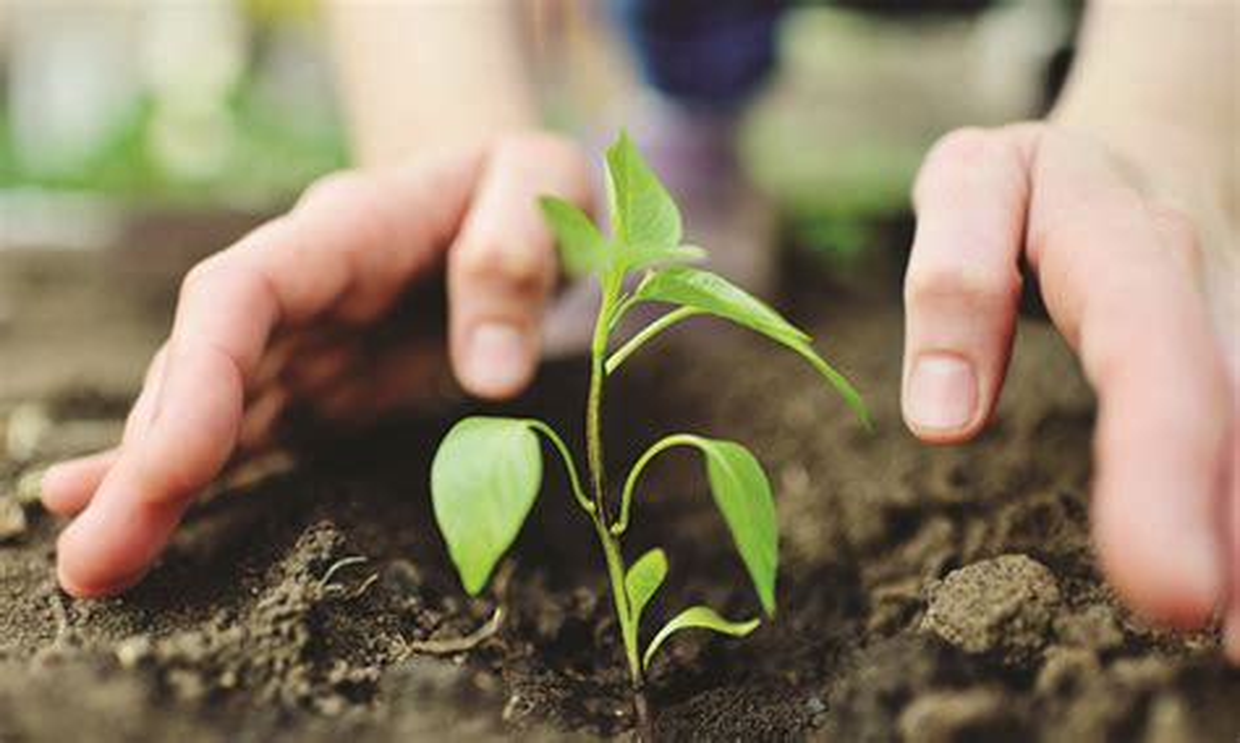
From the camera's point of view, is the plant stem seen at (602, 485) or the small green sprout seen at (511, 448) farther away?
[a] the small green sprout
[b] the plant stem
[b] the plant stem
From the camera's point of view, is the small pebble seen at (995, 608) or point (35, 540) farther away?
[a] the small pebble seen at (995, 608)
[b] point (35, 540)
[b] point (35, 540)
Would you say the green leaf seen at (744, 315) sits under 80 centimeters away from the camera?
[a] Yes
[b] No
[a] Yes
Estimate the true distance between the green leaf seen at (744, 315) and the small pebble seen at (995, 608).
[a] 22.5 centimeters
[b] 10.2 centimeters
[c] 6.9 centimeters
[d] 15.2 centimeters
[b] 10.2 centimeters
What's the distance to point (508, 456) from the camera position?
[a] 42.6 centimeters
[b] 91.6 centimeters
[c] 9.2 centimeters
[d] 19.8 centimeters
[a] 42.6 centimeters
